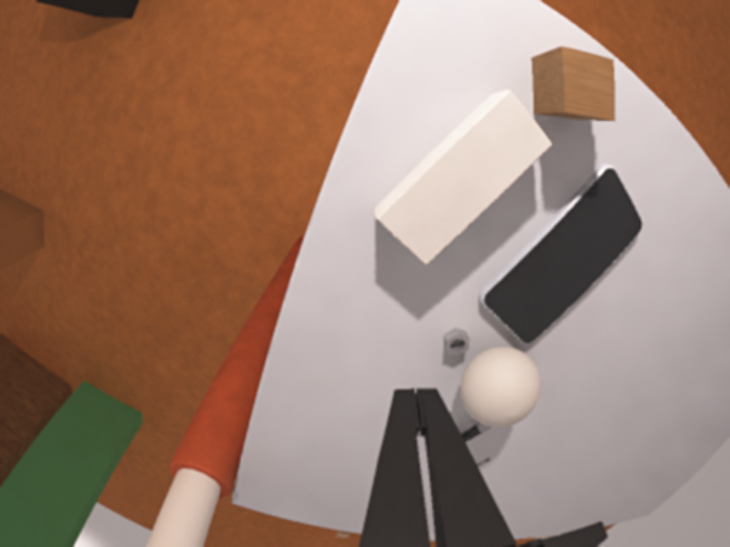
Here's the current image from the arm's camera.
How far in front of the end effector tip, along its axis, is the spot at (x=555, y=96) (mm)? Around 103 mm to go.
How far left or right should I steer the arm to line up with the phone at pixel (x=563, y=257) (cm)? Estimate: 13.2 cm right.
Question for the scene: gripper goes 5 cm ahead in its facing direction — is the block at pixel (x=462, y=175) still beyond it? yes
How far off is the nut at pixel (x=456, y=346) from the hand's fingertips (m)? 0.157 m away.
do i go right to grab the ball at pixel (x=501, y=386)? yes
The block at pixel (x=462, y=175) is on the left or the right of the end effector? Right, judging by the image.
